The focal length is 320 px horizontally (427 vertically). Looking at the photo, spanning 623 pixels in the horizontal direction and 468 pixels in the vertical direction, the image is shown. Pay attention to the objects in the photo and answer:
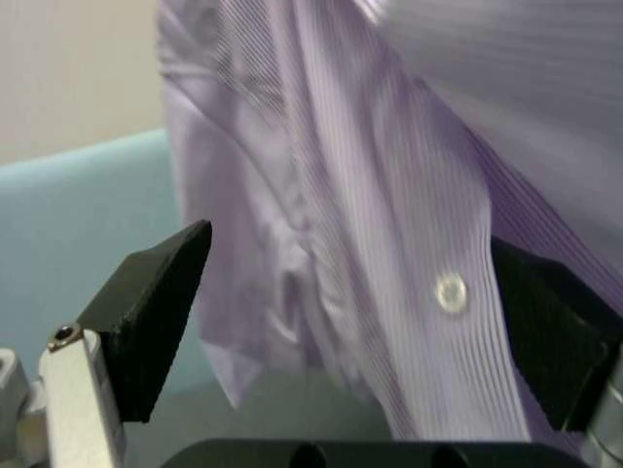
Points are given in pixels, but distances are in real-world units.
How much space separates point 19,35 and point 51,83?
78mm

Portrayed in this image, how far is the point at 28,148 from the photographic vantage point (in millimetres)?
644

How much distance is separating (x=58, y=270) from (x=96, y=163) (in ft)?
0.529

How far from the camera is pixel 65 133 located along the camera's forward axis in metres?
0.651

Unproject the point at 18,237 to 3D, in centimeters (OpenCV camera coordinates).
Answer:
(-50.6, 0.3, 54.4)

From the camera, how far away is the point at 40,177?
1.781 feet

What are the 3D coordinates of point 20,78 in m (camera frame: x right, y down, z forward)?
(-0.576, -0.235, 0.627)

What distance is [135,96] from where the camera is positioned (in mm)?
662

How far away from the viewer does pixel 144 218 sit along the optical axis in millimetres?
572

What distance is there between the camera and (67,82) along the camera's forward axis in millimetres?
640

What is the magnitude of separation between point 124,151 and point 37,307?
26.4cm

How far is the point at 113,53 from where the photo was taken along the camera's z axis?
2.115 feet

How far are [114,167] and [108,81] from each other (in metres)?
0.192

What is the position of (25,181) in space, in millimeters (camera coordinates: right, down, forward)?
(-489, -69, 540)

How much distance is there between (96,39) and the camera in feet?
2.090

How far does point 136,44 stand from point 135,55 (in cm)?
1.6

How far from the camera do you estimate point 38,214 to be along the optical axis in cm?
54.4
